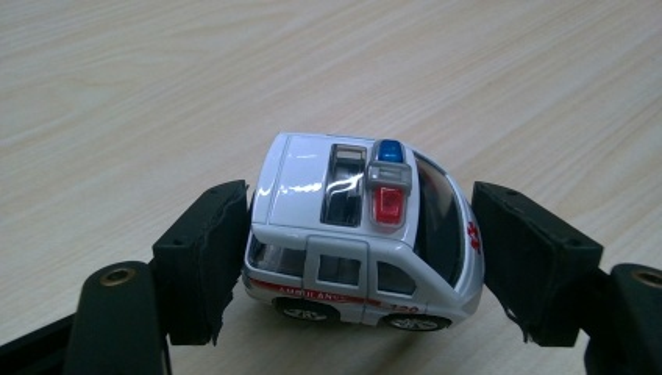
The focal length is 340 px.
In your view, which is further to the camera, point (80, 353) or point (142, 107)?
point (142, 107)

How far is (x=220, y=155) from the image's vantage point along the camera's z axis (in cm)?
14.8

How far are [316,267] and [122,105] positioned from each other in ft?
0.464

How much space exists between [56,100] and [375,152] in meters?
0.168

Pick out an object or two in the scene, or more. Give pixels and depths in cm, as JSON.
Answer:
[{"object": "light wooden table", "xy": [156, 77], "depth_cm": 17.1}, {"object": "little white toy ambulance car", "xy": [359, 235], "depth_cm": 7.3}]

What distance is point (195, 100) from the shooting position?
0.537 feet

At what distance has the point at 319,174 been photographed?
81mm

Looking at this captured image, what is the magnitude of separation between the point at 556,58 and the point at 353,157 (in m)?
0.168

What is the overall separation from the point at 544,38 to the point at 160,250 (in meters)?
0.226

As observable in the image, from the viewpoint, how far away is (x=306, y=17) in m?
0.199

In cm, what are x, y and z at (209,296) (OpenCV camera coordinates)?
(-2.5, 2.2, 6.9)

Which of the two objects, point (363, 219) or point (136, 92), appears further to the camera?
point (136, 92)

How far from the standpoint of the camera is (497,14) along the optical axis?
0.205 metres

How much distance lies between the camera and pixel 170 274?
6.5cm

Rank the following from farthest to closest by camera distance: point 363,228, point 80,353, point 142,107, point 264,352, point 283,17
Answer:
point 283,17 > point 142,107 > point 264,352 > point 363,228 > point 80,353

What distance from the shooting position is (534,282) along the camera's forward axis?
71 mm

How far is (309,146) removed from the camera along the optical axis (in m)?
0.086

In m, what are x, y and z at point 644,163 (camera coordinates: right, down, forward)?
(0.139, -0.011, 0.149)
